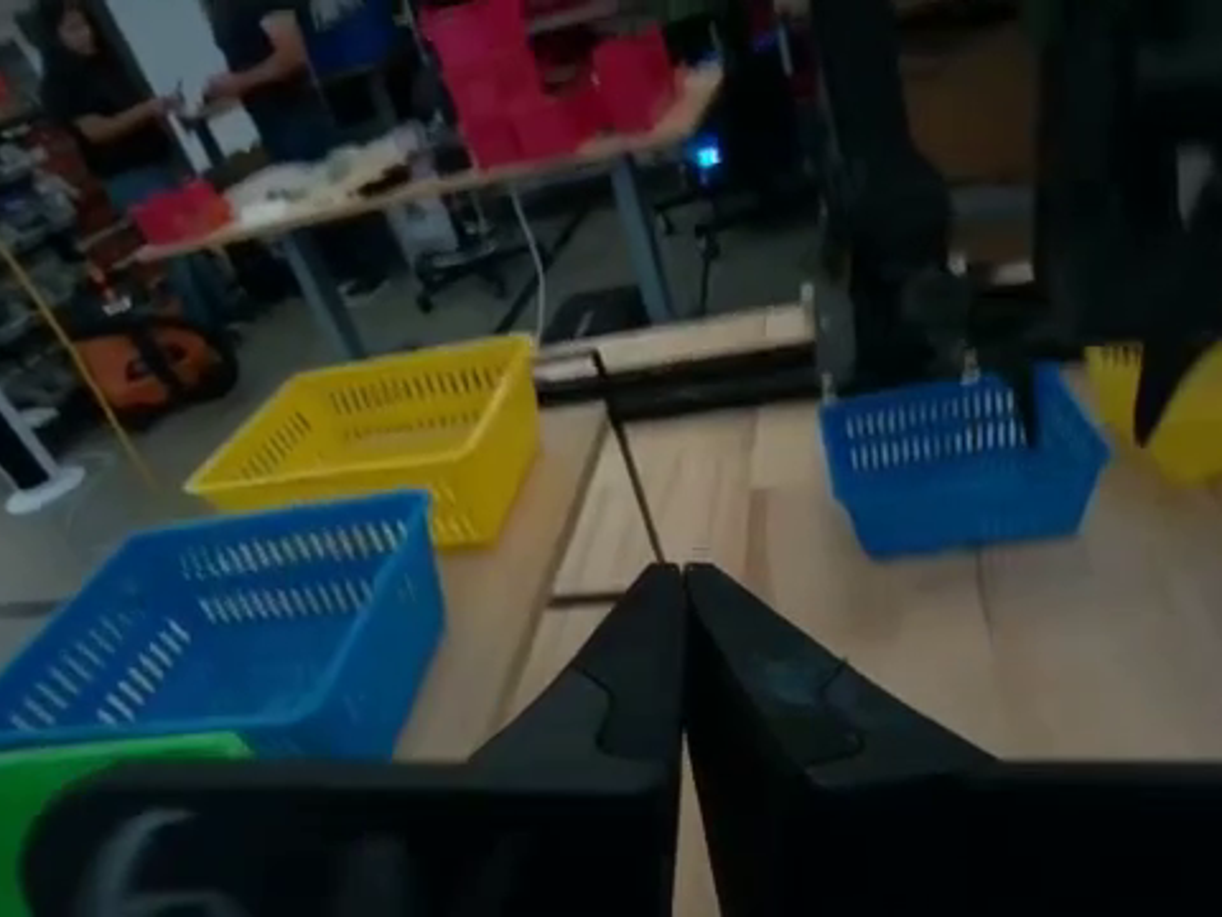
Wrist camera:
Query: The blue basket at x=925, y=431 — how long is it?
Result: 15.5 centimetres.
Query: Estimate the distance from the camera to the blue basket at x=925, y=431.
Result: 55.4 centimetres.
Query: please estimate depth for the yellow basket at x=416, y=419
Result: 77.2 centimetres.
